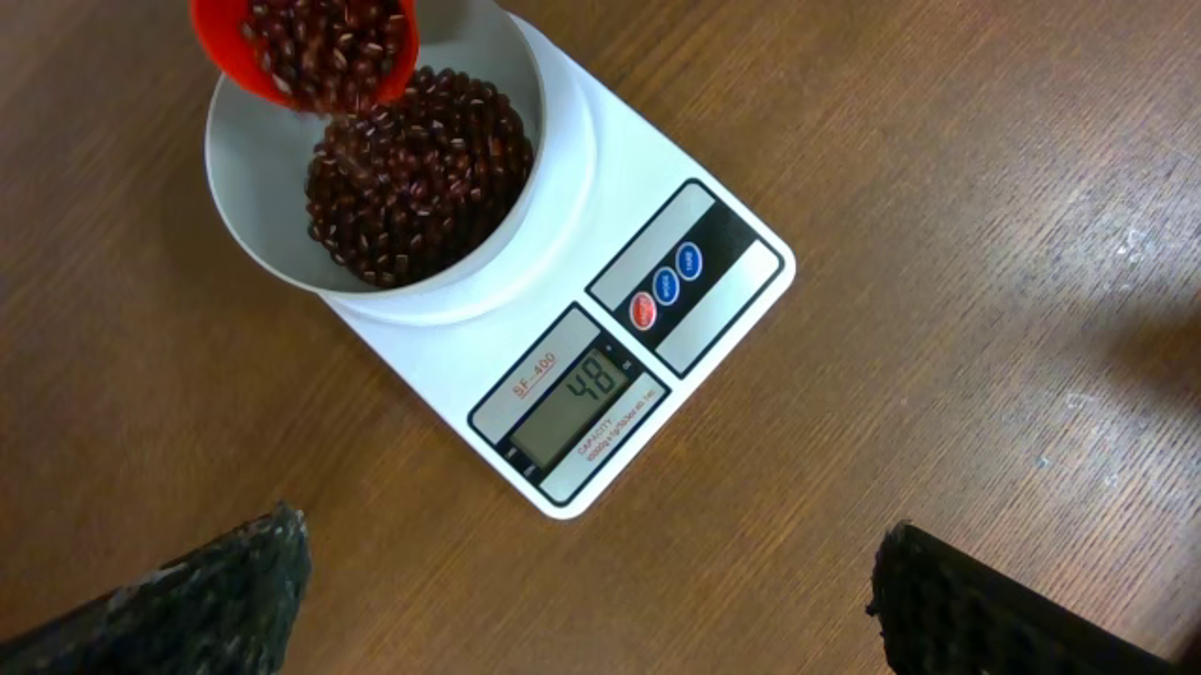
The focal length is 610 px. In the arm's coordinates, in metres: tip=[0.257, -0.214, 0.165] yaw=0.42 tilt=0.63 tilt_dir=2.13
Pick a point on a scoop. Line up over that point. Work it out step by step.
Scoop: pixel (231, 47)
Spot straight below the gripper: (640, 483)
Offset right in the image ~ -0.108 m
Offset up in the image ~ 0.125 m
Image right, in the arm's axes = (cos(yaw), sin(yaw)) = (cos(0.42), sin(0.42)) = (0.913, 0.408)
Image up, in the arm's axes = (-sin(yaw), cos(yaw)) = (-0.408, 0.913)
Move = offset right * image right + offset up * image up = -0.108 * (0.913, 0.408) + 0.125 * (-0.408, 0.913) = (-0.150, 0.070) m
New position = tip + move = (0.257, -0.214) + (-0.150, 0.070) = (0.107, -0.144) m
Length of the move = sqrt((-0.150)**2 + 0.070**2) = 0.166 m
Lined up before moving (within 0.02 m)? 0.166 >= 0.02, so no
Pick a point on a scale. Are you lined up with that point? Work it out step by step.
Scale: pixel (569, 334)
Spot straight below the gripper: (640, 483)
Offset right in the image ~ -0.028 m
Offset up in the image ~ 0.062 m
Image right, in the arm's axes = (cos(yaw), sin(yaw)) = (cos(0.42), sin(0.42)) = (0.913, 0.408)
Image up, in the arm's axes = (-sin(yaw), cos(yaw)) = (-0.408, 0.913)
Move = offset right * image right + offset up * image up = -0.028 * (0.913, 0.408) + 0.062 * (-0.408, 0.913) = (-0.051, 0.045) m
New position = tip + move = (0.257, -0.214) + (-0.051, 0.045) = (0.206, -0.169) m
Length of the move = sqrt((-0.051)**2 + 0.045**2) = 0.068 m
Lined up (within 0.02 m)? 0.068 >= 0.02, so no
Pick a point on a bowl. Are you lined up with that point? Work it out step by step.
Bowl: pixel (259, 139)
Spot straight below the gripper: (640, 483)
Offset right in the image ~ -0.139 m
Offset up in the image ~ 0.128 m
Image right, in the arm's axes = (cos(yaw), sin(yaw)) = (cos(0.42), sin(0.42)) = (0.913, 0.408)
Image up, in the arm's axes = (-sin(yaw), cos(yaw)) = (-0.408, 0.913)
Move = offset right * image right + offset up * image up = -0.139 * (0.913, 0.408) + 0.128 * (-0.408, 0.913) = (-0.179, 0.060) m
New position = tip + move = (0.257, -0.214) + (-0.179, 0.060) = (0.078, -0.154) m
Length of the move = sqrt((-0.179)**2 + 0.060**2) = 0.189 m
Lined up (within 0.02 m)? 0.189 >= 0.02, so no
